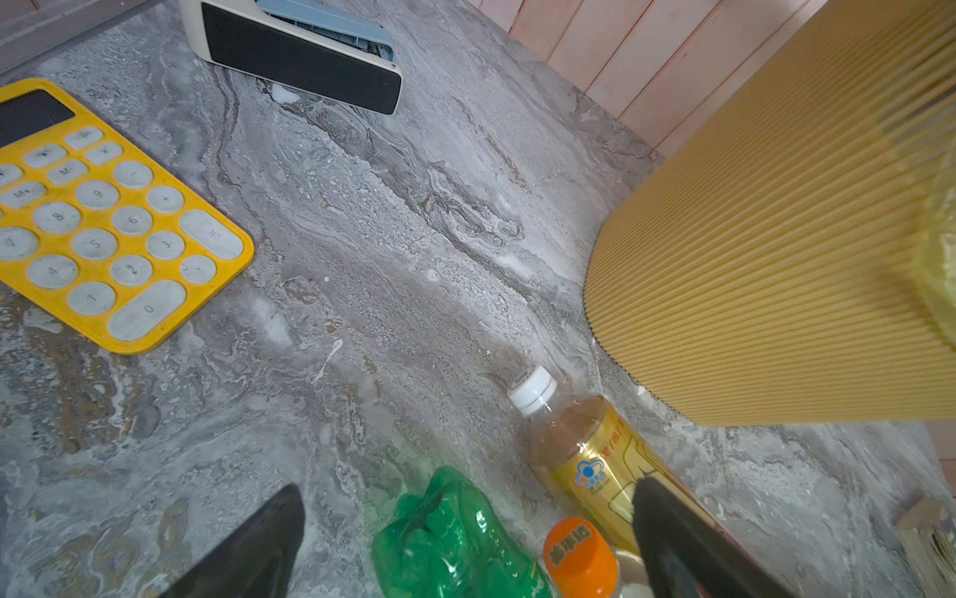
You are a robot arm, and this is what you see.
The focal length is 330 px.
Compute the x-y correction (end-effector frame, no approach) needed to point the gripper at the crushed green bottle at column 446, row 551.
Left 0.9 cm / down 7.2 cm.
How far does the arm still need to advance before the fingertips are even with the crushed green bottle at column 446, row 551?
2.8 cm.
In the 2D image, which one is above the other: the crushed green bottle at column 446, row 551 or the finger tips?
The finger tips.
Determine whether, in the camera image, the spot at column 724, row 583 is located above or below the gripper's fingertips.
Below.
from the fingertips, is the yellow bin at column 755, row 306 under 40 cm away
Yes.
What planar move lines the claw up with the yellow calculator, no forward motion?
Left 18.1 cm / up 3.5 cm.
